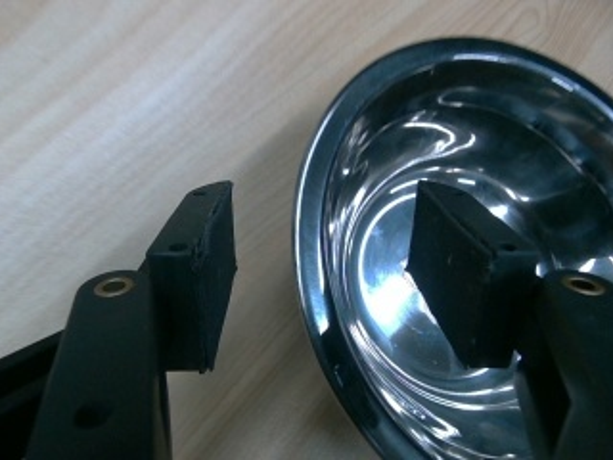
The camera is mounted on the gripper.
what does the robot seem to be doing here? lining up to grasp the bowl's edge
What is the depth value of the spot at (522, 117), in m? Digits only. 0.151
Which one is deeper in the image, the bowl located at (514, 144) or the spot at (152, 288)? bowl located at (514, 144)
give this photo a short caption gripper reaching over a metal bowl's rim
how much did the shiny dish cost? can't tell from the photo
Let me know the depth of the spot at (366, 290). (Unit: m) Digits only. 0.138
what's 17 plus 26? 43
